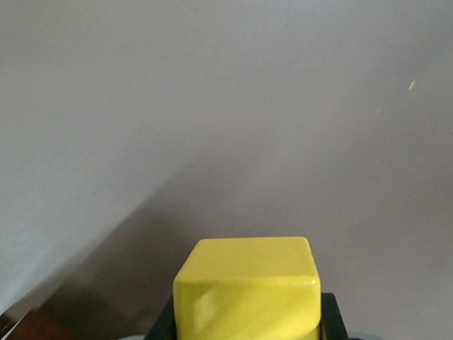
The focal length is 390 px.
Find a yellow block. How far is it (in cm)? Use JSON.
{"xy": [247, 293], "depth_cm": 12.8}
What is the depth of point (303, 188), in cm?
44.6
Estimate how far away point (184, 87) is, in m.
0.405
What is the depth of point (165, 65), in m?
0.397
